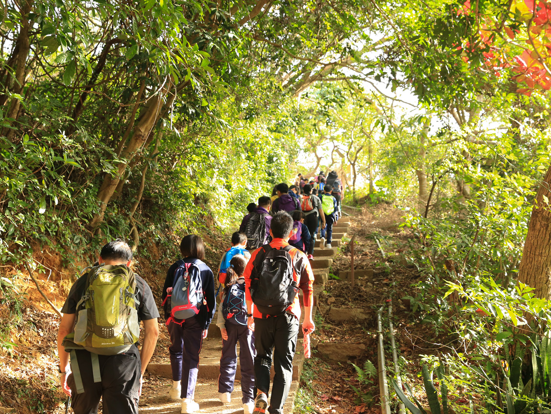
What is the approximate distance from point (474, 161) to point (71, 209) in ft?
21.8

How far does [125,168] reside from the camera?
20.1ft

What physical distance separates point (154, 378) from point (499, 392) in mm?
4024

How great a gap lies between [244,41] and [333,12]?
321cm

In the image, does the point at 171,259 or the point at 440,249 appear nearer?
the point at 440,249

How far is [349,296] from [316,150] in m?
22.6

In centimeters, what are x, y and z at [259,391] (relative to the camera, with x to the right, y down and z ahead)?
(-14, 161, 362)

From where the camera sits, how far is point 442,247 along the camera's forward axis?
613 centimetres

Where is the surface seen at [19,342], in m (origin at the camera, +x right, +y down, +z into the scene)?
(-2.83, 1.50, 4.59)

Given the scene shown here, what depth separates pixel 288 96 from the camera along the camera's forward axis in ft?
37.3

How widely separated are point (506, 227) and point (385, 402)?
9.26 ft

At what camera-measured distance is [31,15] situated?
10.5 ft

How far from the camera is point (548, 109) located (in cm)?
857

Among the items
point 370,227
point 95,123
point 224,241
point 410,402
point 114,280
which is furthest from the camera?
point 370,227

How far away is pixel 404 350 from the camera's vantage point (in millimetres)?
6271

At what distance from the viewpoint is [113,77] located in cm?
662

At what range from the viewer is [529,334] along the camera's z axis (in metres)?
4.03

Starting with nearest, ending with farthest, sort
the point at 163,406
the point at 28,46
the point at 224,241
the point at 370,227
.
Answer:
the point at 163,406
the point at 28,46
the point at 224,241
the point at 370,227

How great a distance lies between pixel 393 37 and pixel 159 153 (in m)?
4.63

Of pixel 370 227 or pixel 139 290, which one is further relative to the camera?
pixel 370 227

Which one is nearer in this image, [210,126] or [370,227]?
[210,126]

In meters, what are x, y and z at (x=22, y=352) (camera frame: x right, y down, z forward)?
(-2.76, 1.58, 4.52)

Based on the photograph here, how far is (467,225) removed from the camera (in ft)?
21.7
